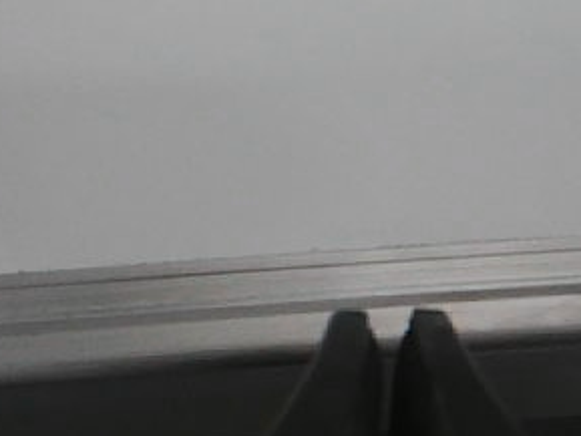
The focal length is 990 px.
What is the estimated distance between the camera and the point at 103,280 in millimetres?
186

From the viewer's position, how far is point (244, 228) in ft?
0.625

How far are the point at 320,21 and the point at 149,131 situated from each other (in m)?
0.039

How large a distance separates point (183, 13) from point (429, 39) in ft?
0.158

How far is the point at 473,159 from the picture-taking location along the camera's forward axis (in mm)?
190

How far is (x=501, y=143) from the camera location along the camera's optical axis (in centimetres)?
19.0

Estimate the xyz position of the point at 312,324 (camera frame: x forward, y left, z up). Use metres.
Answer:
(0.178, -0.004, -0.018)

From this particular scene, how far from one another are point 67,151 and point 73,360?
41 mm

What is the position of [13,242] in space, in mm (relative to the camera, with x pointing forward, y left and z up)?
(192, 51, -4)

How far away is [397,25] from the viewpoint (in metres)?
0.191

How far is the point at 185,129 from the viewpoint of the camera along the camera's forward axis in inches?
7.54

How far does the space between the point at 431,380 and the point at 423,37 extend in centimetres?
10.8

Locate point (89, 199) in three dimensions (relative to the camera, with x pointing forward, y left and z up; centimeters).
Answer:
(19.1, 3.7, 0.4)

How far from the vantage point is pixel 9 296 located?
0.594 feet

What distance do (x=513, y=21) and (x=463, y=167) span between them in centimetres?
3.1

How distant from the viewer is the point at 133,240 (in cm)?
19.1

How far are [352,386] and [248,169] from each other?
10.1 centimetres

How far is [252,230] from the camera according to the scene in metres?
0.191
